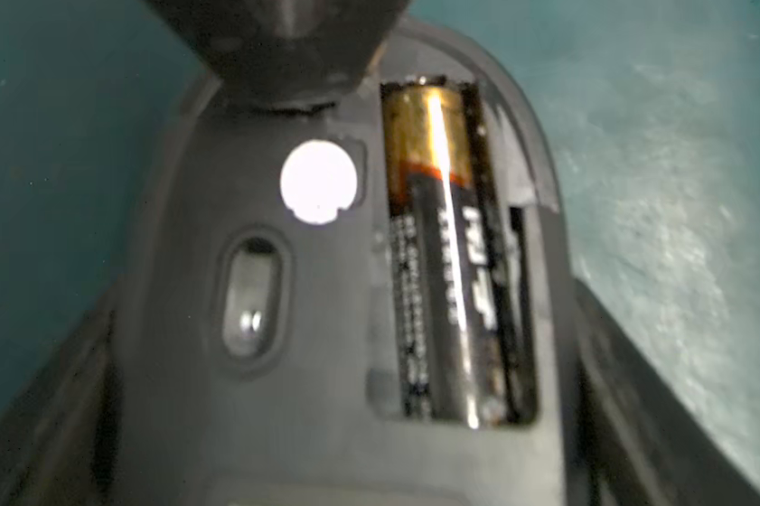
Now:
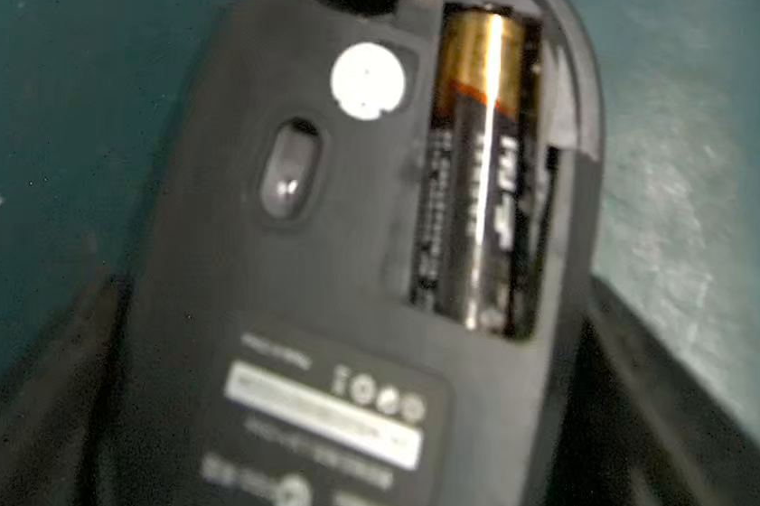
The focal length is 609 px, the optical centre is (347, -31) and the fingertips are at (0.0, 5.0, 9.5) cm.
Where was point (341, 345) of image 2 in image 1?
[339, 489]
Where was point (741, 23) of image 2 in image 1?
[748, 74]
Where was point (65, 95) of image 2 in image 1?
[52, 180]
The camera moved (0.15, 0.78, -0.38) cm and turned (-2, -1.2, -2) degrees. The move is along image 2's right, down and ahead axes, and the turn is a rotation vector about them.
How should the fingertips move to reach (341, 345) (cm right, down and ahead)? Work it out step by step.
In image 1: (339, 489)
Lens distortion: small
Without the rotation = (339, 489) rotated by (2, 1.2, 2) degrees = (335, 453)
Shift in y = 453 − 345 = 108 px
Pixels from centre = 453 − (-31) = 484 px
Depth = (focal length × move down − pixels from centre × move ahead) ÷ shift = (609 × 0.78 − 484 × (-0.38)) ÷ 108 = (475.02 − (-183.92)) ÷ 108 = 658.94 ÷ 108 = 6.1 cm
Right of the camera ≈ -0.1 cm
Down from the camera ≈ 3.5 cm
Offset = (right, down, depth) − fingertips = (-0.1, 3.5, 6.1) − (0.0, 5.0, 9.5) = (-0.1, -1.5, -3.4) cm
If I closed now, would that point be between the fingertips? no
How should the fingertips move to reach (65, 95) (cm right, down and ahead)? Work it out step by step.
In image 1: (52, 180)
Lens distortion: small, but non-square pixels can throw off triangulation
Depth by eye ≈ 11.8 cm
Right of the camera = (x − centre x) × depth ÷ focal length = (65 − 347) × 11.8 ÷ 609 = -5.5 cm
Down from the camera = (y − centre y) × depth ÷ focal length = (95 − (-31)) × 11.8 ÷ 609 = 2.4 cm
Offset = (right, down, depth) − fingertips = (-5.5, 2.4, 11.8) − (0.0, 5.0, 9.5) = (-5.5, -2.6, 2.3) cm
If I closed now, would that point be between the fingertips? no
